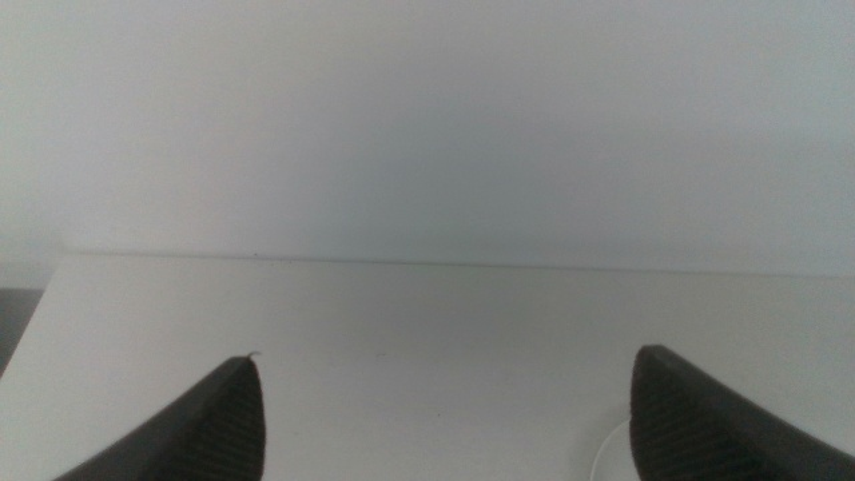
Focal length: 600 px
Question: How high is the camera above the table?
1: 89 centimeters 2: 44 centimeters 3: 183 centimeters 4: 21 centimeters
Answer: 2: 44 centimeters

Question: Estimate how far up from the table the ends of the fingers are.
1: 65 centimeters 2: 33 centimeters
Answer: 2: 33 centimeters

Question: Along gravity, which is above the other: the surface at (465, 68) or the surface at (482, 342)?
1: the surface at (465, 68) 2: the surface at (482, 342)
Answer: 1: the surface at (465, 68)

